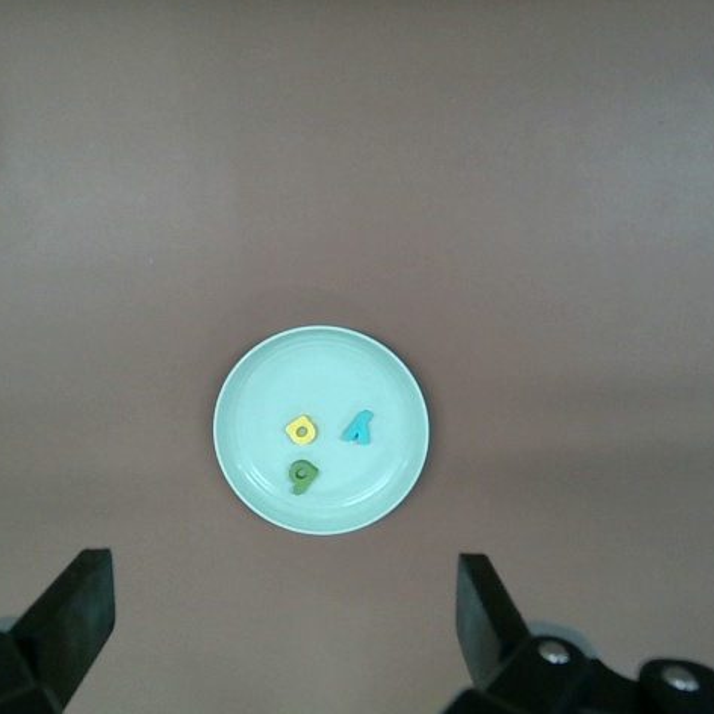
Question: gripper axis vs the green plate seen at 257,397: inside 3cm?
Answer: nope

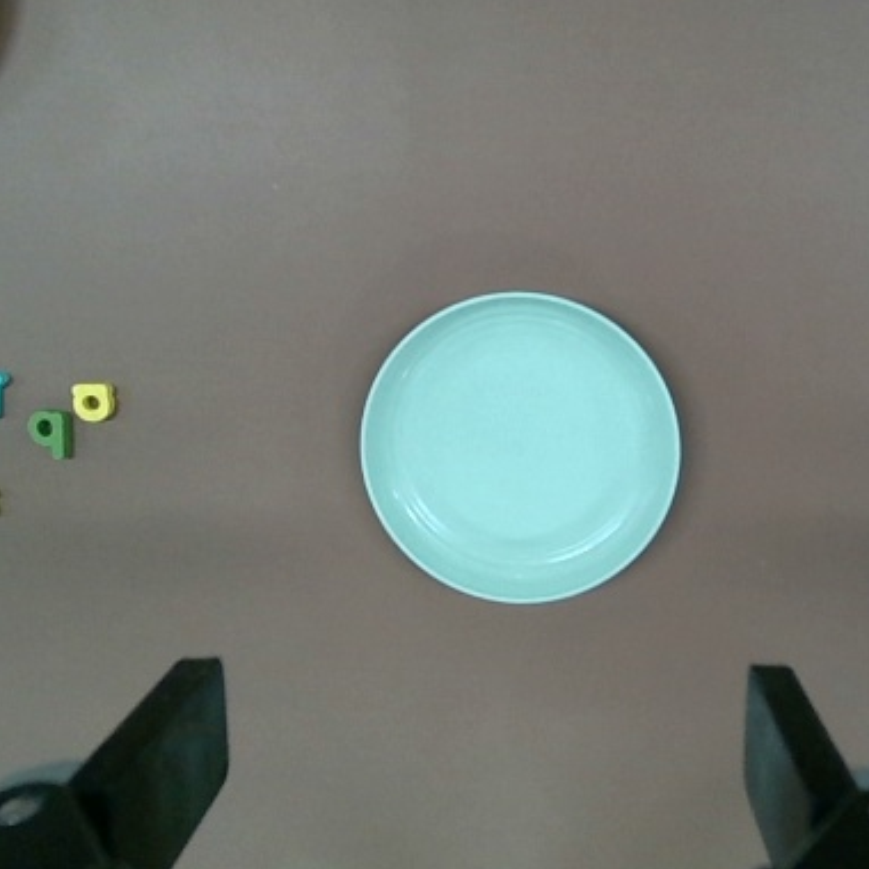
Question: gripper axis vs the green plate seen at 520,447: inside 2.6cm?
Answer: nope

